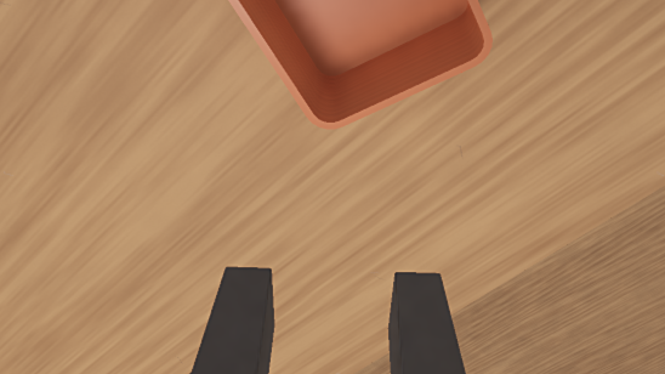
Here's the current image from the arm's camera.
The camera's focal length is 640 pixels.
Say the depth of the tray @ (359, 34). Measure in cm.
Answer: 27.1 centimetres.
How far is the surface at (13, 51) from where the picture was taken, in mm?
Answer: It's about 283 millimetres away.
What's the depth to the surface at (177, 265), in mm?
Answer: Roughly 362 millimetres.
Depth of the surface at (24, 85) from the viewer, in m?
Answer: Close to 0.293 metres.
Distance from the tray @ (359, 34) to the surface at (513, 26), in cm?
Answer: My estimate is 6.6 centimetres.
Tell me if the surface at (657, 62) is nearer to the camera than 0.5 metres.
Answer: Yes
